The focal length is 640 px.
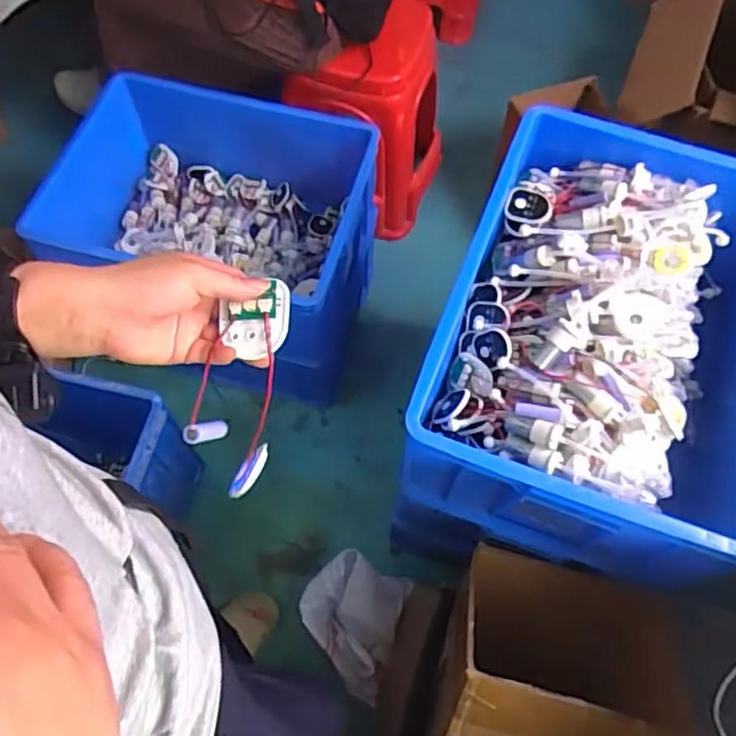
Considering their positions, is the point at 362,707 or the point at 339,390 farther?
the point at 339,390

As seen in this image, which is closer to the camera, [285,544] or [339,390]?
[285,544]

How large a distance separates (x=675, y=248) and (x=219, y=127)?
0.98 meters

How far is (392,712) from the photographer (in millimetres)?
1125

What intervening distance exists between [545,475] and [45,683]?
1.927ft

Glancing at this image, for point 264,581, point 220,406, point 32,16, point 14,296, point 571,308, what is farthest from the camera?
point 32,16

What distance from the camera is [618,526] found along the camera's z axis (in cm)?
71.4

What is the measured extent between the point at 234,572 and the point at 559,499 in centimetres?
86.7

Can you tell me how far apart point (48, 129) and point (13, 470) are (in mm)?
1976

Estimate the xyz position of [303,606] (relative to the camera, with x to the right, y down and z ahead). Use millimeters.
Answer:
(-122, 452, 1217)

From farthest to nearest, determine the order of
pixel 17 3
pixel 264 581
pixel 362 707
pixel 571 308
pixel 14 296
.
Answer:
pixel 264 581 → pixel 362 707 → pixel 17 3 → pixel 571 308 → pixel 14 296

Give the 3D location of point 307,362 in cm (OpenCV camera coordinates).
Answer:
(-12.0, -1.0, 128.0)

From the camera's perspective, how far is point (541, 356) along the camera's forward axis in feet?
2.46

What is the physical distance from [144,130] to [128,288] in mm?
1196

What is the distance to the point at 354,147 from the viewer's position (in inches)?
50.77

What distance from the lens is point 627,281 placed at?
2.462 feet

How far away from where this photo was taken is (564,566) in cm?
92.7

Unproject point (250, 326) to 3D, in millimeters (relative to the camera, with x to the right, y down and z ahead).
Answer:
(-83, -29, 457)

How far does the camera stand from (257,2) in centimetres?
125.0

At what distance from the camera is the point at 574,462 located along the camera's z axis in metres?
0.72

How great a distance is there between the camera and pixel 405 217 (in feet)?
5.70

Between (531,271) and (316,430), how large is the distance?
819 mm

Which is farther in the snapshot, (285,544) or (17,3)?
(285,544)
